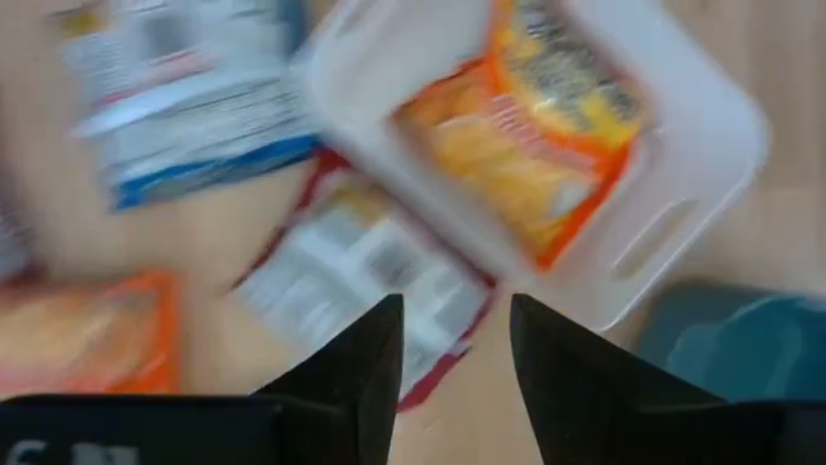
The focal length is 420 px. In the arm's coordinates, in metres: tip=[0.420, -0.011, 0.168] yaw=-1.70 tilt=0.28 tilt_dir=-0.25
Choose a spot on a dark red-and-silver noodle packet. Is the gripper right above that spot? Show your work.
Dark red-and-silver noodle packet: pixel (363, 277)
Spot straight below the gripper: (426, 253)
Offset right in the picture ≈ -0.037 m
Offset up in the picture ≈ -0.013 m
Picture right, in the arm's axes = (cos(yaw), sin(yaw)) = (cos(-1.70), sin(-1.70)) = (-0.129, -0.992)
Picture up, in the arm's axes = (-sin(yaw), cos(yaw)) = (0.992, -0.129)
Move = offset right × picture right + offset up × picture up = -0.037 × (-0.129, -0.992) + (-0.013) × (0.992, -0.129) = (-0.008, 0.038) m
New position = tip + move = (0.420, -0.011) + (-0.008, 0.038) = (0.412, 0.027) m
Length of the move = √((-0.008)² + 0.038²) = 0.039 m
Lined up (within 0.02 m)? 0.039 ≥ 0.02, so no
